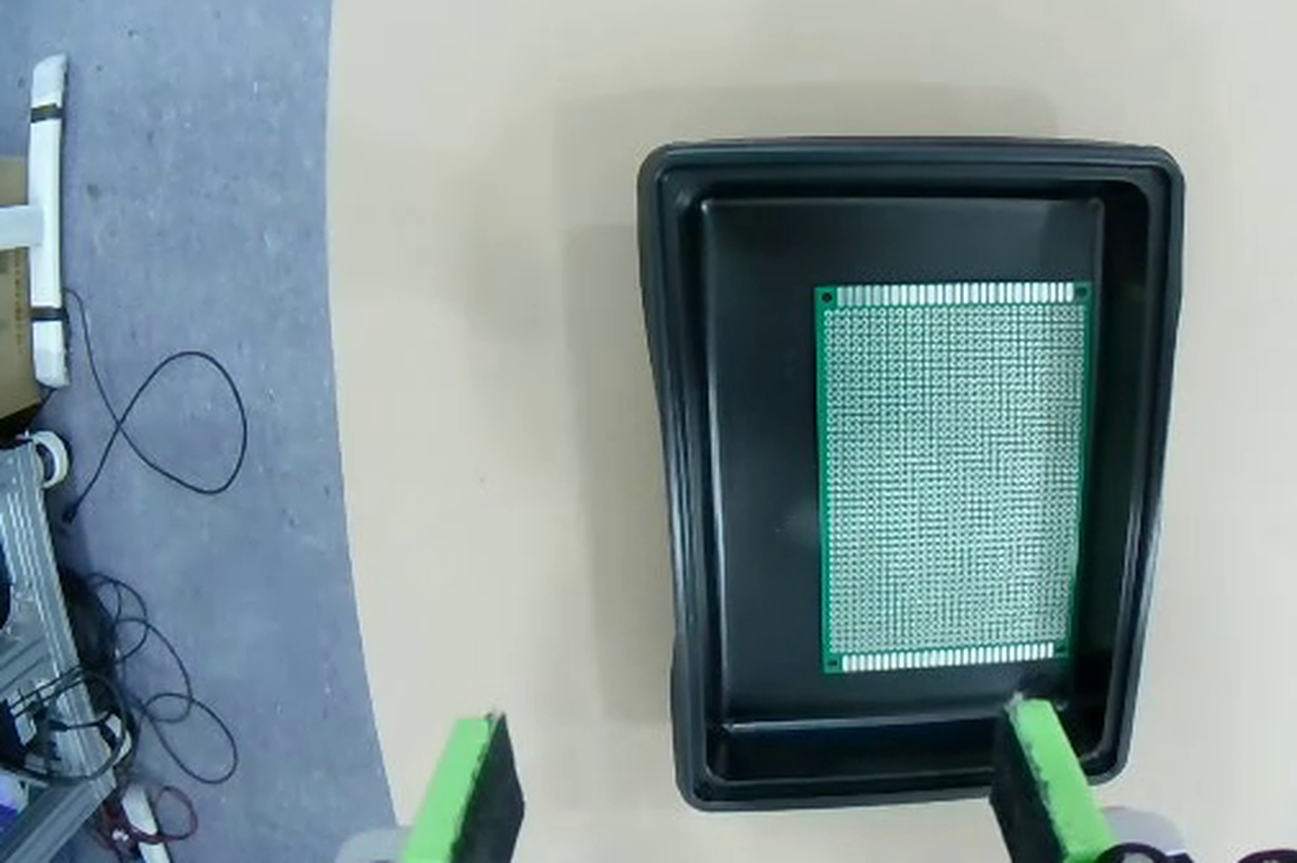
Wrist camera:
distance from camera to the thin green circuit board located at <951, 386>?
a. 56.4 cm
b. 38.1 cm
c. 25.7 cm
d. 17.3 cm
c. 25.7 cm
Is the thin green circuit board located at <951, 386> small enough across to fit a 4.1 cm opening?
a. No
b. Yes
a. No
